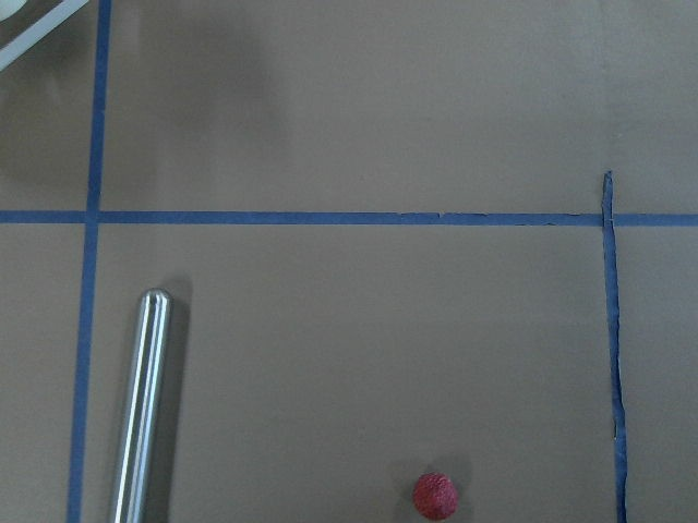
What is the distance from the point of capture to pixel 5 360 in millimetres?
370

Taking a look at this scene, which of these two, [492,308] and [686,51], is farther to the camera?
[686,51]

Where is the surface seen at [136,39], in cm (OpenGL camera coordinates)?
(-16.8, 17.7, -39.9)

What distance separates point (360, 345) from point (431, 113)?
19.1 centimetres

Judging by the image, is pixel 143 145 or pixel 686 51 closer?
pixel 143 145

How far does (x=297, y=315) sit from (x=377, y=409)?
9.2 centimetres

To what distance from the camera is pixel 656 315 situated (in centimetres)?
39.4

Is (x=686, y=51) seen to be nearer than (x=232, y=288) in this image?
No

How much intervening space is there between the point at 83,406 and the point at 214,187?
18.7cm

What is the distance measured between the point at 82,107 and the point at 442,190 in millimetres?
286

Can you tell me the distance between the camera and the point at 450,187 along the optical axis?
1.303ft

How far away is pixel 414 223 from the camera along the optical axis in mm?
393

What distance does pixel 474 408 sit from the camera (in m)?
0.380

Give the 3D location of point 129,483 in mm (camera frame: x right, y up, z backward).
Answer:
(-151, -150, -346)

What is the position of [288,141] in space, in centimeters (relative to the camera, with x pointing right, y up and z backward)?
(-4.8, 9.6, -39.6)

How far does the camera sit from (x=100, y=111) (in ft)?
1.285

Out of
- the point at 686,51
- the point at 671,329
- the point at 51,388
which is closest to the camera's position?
the point at 51,388

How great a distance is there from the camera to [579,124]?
16.03 inches

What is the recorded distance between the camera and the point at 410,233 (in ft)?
1.287

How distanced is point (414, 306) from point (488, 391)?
0.084m

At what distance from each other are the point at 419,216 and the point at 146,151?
21.6cm

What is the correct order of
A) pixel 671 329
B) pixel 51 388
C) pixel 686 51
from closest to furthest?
pixel 51 388, pixel 671 329, pixel 686 51

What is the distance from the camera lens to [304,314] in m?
0.382
